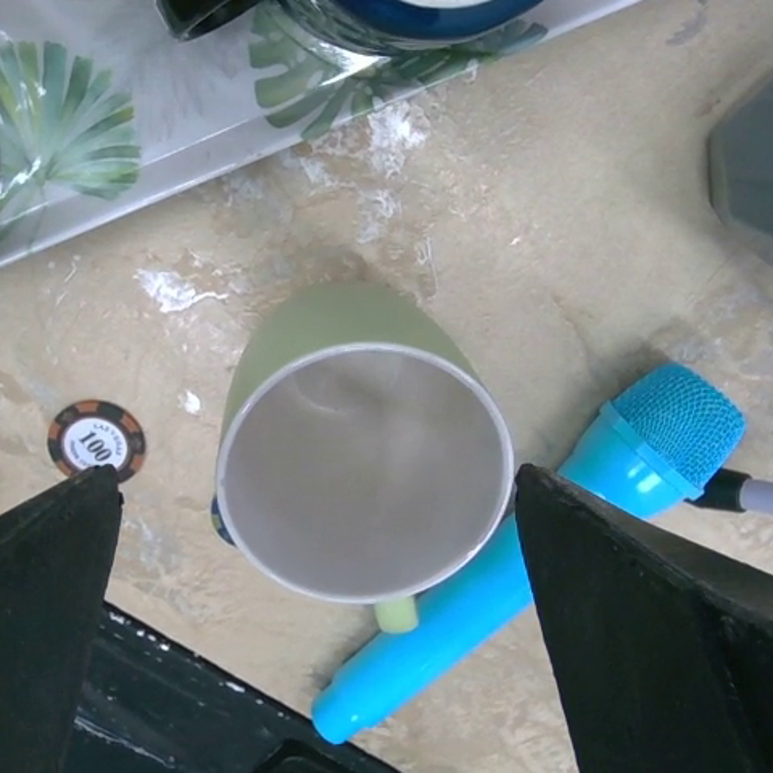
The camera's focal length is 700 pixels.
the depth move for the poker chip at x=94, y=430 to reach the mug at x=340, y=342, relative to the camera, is closer
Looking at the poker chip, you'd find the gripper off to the right in this shot.
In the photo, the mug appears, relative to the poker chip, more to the right.
